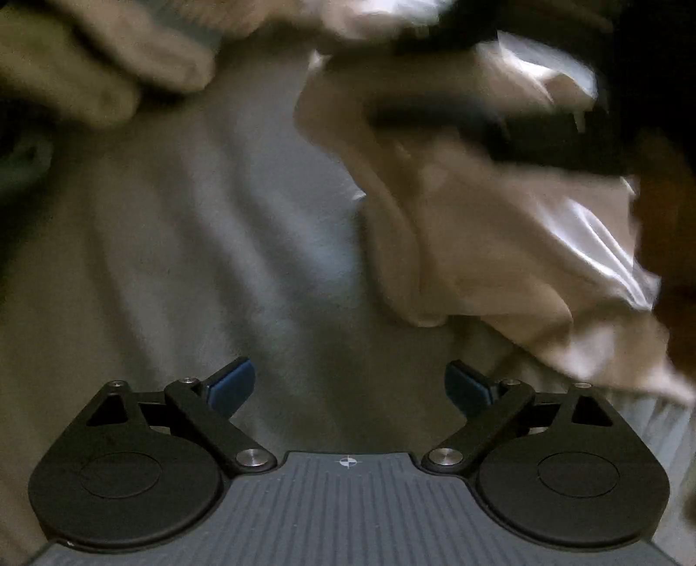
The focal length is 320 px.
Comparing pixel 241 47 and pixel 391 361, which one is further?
pixel 241 47

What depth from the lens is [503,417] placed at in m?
0.077

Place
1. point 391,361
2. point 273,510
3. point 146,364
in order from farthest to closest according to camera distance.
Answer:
1. point 391,361
2. point 146,364
3. point 273,510

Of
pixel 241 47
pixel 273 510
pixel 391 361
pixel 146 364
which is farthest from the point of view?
pixel 241 47

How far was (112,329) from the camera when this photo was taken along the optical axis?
14.2cm

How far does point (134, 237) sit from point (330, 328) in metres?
0.127

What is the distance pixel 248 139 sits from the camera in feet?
0.660

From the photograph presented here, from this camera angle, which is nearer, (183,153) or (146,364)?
(146,364)

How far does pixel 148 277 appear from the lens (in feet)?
0.510

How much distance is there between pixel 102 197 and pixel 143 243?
0.172 feet

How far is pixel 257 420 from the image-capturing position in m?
0.148

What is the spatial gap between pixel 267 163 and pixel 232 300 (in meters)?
0.093

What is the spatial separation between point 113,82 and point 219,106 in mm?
96

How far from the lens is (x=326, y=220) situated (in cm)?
19.2

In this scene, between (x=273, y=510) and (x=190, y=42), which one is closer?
(x=273, y=510)

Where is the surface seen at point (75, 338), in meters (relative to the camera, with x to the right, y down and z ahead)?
(-0.153, 0.031, 0.134)

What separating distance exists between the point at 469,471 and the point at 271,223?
16.2cm

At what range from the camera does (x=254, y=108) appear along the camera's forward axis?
213 mm

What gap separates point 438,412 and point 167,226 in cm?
18.9

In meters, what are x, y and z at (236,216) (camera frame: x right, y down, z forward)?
(-0.065, -0.039, 0.180)

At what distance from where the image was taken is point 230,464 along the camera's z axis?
0.060 m

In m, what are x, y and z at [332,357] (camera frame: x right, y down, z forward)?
(-0.008, 0.039, 0.166)

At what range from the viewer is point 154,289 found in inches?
6.09
